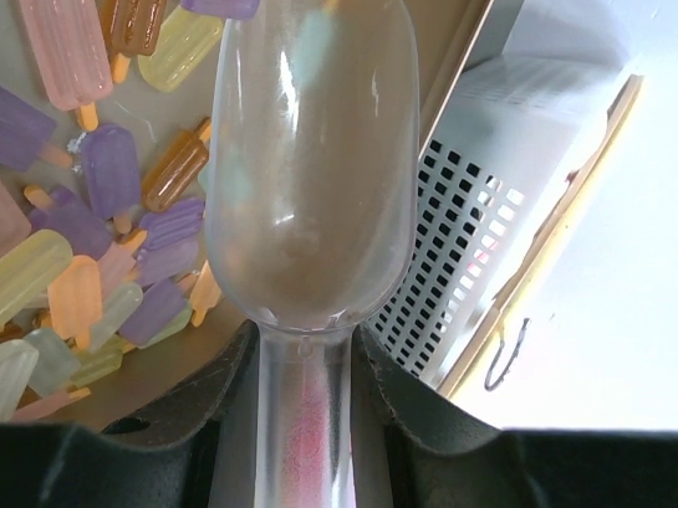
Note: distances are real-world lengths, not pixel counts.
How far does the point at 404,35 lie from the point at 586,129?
0.138 metres

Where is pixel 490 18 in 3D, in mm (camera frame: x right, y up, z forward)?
(115, 179, 374)

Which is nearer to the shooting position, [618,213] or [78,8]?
[78,8]

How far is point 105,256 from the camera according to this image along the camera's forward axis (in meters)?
0.143

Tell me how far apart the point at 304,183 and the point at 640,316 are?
48.7cm

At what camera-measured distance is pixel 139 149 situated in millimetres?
137

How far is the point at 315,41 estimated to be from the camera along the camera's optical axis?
0.453 ft

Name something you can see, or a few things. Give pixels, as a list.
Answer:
- clear scoop [310,172]

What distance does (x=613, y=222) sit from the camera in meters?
0.481

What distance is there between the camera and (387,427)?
0.238 feet

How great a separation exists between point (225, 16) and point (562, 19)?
0.400m

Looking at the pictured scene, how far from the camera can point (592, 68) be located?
1.218 feet

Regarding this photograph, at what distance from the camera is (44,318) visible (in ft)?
0.424

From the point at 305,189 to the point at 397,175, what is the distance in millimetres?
28

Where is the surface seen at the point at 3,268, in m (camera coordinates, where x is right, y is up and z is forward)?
(-0.079, -0.003, 0.111)

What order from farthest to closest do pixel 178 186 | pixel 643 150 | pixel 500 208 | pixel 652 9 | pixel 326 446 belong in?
pixel 643 150
pixel 652 9
pixel 500 208
pixel 178 186
pixel 326 446

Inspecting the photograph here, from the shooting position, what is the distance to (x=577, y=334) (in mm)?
548

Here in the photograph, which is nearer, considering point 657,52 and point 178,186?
point 178,186
